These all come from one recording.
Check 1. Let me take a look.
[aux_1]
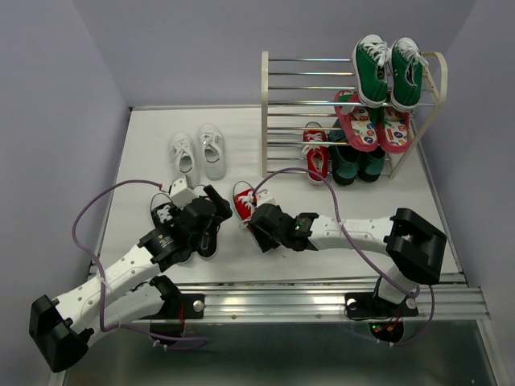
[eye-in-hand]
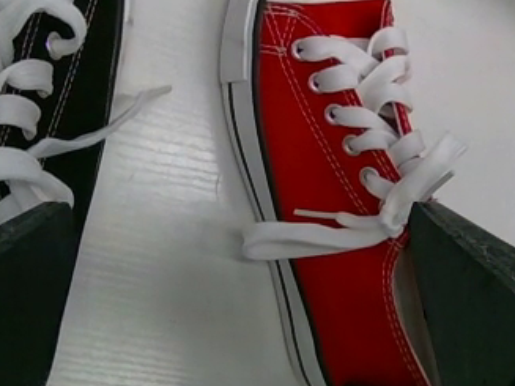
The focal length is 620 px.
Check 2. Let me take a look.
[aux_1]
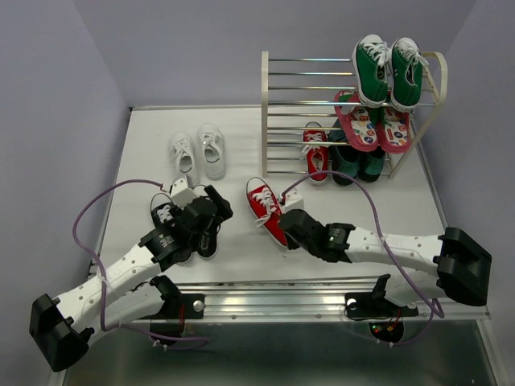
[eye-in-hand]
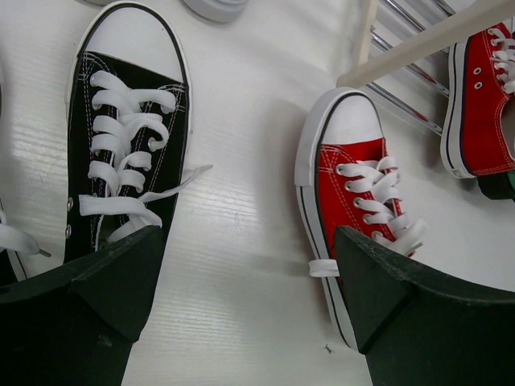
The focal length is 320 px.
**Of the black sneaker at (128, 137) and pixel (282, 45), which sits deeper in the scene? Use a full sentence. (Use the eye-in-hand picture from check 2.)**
Looking at the black sneaker at (128, 137) and pixel (282, 45), the one further back is pixel (282, 45).

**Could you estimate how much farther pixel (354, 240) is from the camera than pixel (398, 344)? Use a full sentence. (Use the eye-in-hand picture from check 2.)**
Pixel (354, 240) is farther from the camera than pixel (398, 344) by 1.5 in.

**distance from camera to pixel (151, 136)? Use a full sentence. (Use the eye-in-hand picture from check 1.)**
Pixel (151, 136) has a depth from the camera of 11.1 in.

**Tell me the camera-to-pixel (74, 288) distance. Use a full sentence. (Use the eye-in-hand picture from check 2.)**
Looking through the camera, pixel (74, 288) is about 3.1 in away.

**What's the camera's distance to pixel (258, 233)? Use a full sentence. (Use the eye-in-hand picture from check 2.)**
Pixel (258, 233) has a depth from the camera of 12.0 in.

